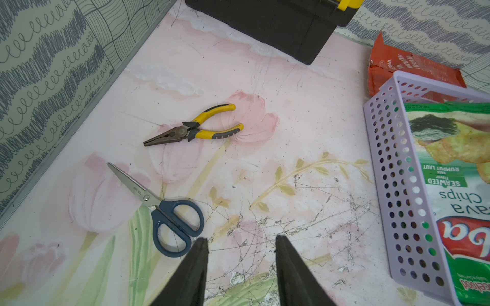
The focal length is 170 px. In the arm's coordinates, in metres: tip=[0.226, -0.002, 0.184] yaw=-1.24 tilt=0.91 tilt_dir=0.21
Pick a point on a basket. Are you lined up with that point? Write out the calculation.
Basket: at (419, 269)
Spot straight below the gripper: (224, 239)
Gap right in the picture: about 0.254 m
Gap up in the picture: about -0.034 m
Picture right, in the arm's axes = (cos(yaw), sin(yaw)) = (cos(-1.24), sin(-1.24)) = (0.325, -0.946)
Picture up, in the arm's axes = (-sin(yaw), cos(yaw)) = (0.946, 0.325)
Move = gap right * picture right + gap up * picture up = 0.254 * (0.325, -0.946) + (-0.034) * (0.946, 0.325) = (0.050, -0.251) m
Goal = tip + move = (0.226, -0.002) + (0.050, -0.251) = (0.276, -0.253) m
Distance to move = sqrt(0.050^2 + (-0.251)^2) = 0.256 m
Lined up (within 0.02 m)? 0.256 >= 0.02, so no
